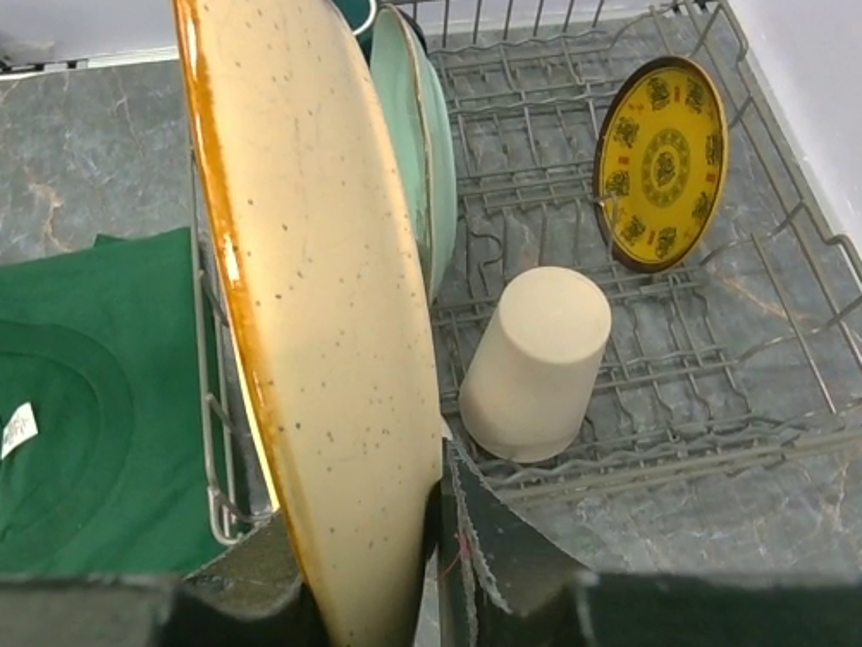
(1) Is the tall beige cup thinner than 17 cm in width? Return a boolean.
Solution: True
(2) Quick one: in the image, is the yellow patterned plate at 661,159 right of the tall beige cup or left of it?
Solution: Right.
(3) To head to the yellow patterned plate at 661,159, should the tall beige cup move down or up in the image?
Solution: Up.
